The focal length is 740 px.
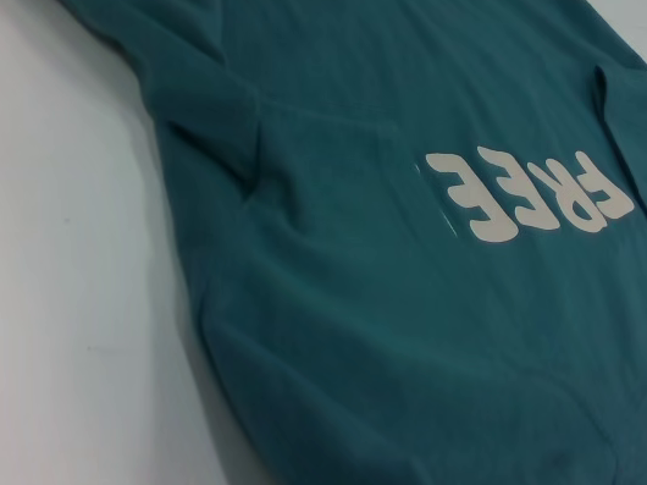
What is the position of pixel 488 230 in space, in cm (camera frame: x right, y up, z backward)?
(7.6, 0.6, -34.3)

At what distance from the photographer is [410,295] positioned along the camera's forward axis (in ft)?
0.928

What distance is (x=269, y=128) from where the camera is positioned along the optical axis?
275 millimetres

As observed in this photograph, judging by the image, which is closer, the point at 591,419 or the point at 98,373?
the point at 98,373

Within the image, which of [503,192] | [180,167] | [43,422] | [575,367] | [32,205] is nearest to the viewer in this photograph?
[43,422]

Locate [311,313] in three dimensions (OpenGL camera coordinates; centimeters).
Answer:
(-0.4, -2.3, -24.4)

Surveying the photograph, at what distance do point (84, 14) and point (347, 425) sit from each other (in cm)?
18.2

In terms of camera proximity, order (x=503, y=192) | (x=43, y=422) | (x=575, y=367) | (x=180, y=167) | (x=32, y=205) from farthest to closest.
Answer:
(x=503, y=192) → (x=575, y=367) → (x=180, y=167) → (x=32, y=205) → (x=43, y=422)

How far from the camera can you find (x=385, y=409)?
0.778 ft

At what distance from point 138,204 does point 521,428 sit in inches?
6.04

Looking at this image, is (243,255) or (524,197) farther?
(524,197)

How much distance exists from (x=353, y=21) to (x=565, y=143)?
14.6cm

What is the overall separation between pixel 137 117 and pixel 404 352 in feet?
0.429

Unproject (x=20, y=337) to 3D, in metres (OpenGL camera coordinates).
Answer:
(-0.083, -0.026, -0.202)

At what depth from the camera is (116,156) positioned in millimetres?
260

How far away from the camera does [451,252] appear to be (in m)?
0.315

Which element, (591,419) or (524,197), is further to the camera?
(524,197)

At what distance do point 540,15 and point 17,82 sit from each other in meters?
0.399

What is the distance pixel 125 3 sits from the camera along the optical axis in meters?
0.282

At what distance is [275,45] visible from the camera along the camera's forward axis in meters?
0.351

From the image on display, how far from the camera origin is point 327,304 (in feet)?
0.826

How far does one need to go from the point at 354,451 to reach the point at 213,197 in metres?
0.099

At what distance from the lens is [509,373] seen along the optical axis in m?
0.281
